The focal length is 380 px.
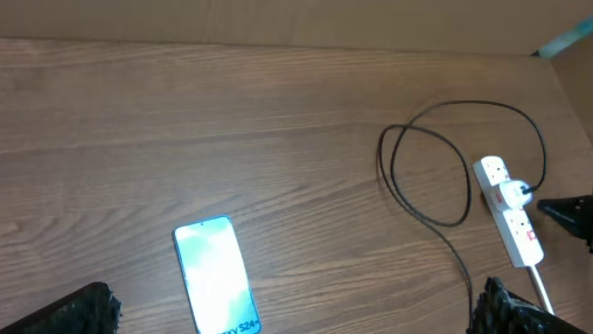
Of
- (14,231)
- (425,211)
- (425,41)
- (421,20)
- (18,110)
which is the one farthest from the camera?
(425,41)

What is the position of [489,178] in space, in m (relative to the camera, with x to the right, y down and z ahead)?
(0.358, 0.021, 0.694)

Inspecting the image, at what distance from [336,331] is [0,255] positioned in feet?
1.363

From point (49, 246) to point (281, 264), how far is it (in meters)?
0.282

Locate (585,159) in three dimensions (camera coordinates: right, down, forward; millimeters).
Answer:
(679, -18, 872)

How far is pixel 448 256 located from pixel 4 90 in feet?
2.265

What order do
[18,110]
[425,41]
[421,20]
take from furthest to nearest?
1. [425,41]
2. [421,20]
3. [18,110]

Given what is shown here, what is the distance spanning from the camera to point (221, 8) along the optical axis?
0.556 m

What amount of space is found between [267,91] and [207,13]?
14.8 centimetres

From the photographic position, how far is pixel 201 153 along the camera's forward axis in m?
0.545

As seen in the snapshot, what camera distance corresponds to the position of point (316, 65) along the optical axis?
0.683m

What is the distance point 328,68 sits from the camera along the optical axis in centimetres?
69.2

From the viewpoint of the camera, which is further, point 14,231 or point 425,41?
point 425,41

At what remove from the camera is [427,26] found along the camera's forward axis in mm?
721

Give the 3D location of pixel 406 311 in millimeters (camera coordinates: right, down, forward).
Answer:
(166, 218, 566)

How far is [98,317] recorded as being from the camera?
0.090 meters

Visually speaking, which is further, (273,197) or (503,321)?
(273,197)

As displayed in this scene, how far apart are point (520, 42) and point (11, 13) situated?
3.177 feet

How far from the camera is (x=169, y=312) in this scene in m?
0.456

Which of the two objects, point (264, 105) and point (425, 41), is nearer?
point (264, 105)

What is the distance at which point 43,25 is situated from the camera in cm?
50.5

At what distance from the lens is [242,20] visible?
1.935 ft

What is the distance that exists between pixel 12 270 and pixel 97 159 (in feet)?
0.508
